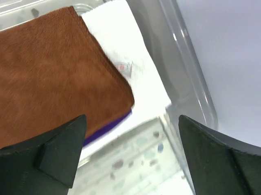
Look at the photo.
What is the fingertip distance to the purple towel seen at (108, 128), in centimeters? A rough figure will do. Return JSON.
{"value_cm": 8}
